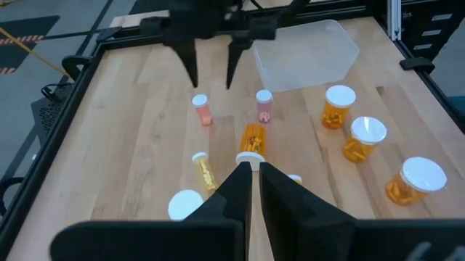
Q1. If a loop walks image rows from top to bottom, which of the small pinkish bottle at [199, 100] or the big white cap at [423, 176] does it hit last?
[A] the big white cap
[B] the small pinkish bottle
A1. [A] the big white cap

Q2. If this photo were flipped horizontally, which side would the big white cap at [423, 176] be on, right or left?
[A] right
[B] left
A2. [B] left

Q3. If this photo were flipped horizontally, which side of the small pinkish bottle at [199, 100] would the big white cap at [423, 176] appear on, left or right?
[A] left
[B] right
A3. [A] left

